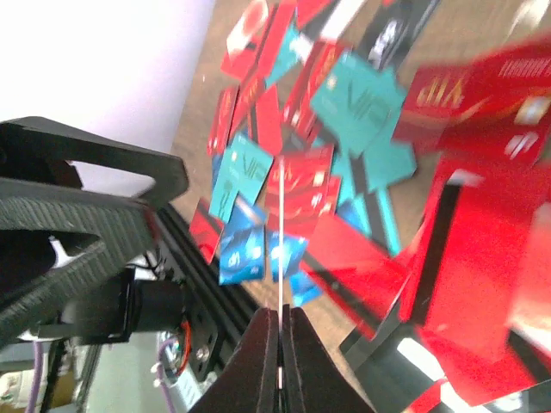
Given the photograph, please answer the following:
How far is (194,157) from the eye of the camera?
503 millimetres

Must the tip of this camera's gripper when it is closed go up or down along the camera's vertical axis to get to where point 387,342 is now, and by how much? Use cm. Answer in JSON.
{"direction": "down", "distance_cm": 4.9}

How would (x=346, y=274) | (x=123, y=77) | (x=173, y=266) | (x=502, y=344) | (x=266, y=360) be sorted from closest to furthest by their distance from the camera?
(x=266, y=360), (x=502, y=344), (x=346, y=274), (x=173, y=266), (x=123, y=77)

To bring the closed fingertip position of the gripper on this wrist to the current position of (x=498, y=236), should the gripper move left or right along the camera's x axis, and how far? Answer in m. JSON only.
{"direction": "right", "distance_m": 0.111}

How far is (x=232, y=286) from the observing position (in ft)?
1.175

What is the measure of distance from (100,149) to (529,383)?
0.211 m

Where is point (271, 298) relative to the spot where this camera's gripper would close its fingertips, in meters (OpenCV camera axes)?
(-0.004, 0.049, 0.209)

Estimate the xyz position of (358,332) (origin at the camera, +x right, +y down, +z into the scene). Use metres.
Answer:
(0.057, 0.084, 0.224)

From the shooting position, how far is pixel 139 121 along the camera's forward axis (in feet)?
2.021

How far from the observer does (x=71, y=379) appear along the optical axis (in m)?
1.114

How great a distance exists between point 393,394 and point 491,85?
7.30 inches

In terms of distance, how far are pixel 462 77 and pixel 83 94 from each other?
0.573 m

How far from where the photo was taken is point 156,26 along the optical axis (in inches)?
22.70

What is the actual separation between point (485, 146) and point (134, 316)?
35.9cm

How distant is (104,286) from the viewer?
0.337 m

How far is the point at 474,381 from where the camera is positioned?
164 millimetres

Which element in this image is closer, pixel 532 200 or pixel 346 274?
pixel 532 200

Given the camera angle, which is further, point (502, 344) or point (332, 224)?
point (332, 224)

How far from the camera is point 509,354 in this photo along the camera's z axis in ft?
0.507

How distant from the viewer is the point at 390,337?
20.4 centimetres

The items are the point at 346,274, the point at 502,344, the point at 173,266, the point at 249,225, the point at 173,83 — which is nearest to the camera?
the point at 502,344

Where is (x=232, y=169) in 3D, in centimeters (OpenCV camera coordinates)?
(-4.9, -4.4, 39.7)

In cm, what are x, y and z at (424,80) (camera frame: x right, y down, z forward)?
(9.9, -8.2, 21.8)

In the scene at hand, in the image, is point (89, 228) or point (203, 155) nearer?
point (89, 228)

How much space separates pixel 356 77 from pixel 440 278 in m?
0.165

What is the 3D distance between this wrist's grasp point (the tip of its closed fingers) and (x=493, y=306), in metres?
0.127
